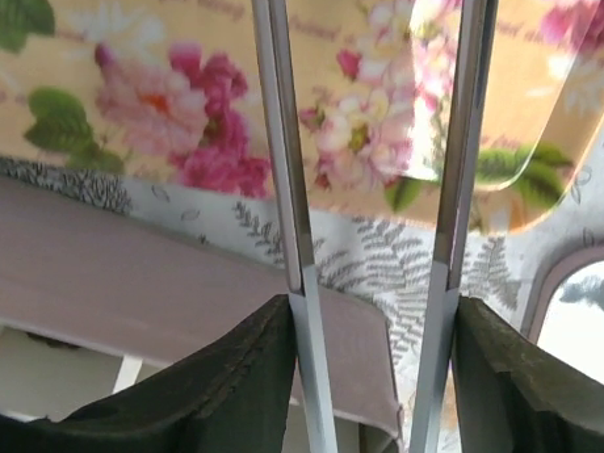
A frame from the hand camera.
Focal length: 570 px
In the gripper's forward direction, the gap from the tips to the floral tray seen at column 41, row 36 measures 0.06 meters.
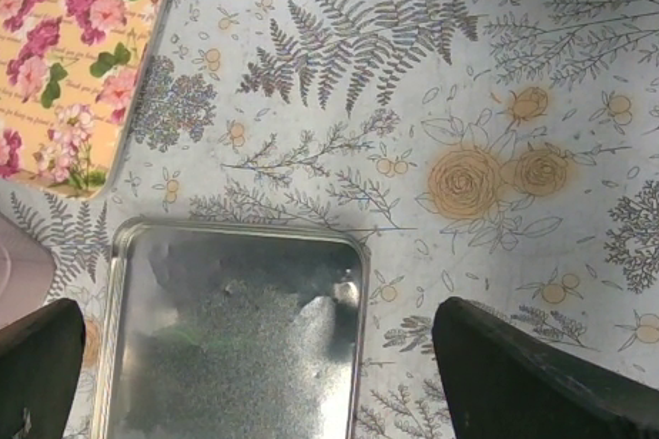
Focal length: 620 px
In the gripper's forward direction, the gap from the tips to the metal tray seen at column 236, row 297 measures 0.15 meters.
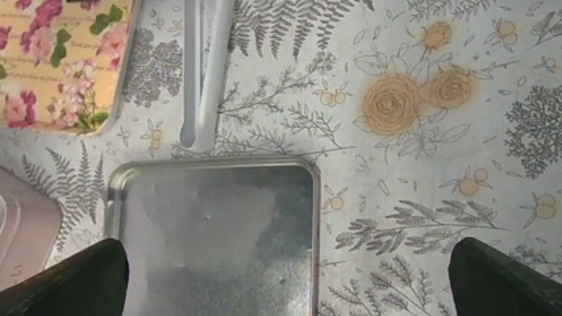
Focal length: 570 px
In the gripper's forward direction, the gap from the tips to the metal tray seen at column 213, row 221 measures 0.17 meters.
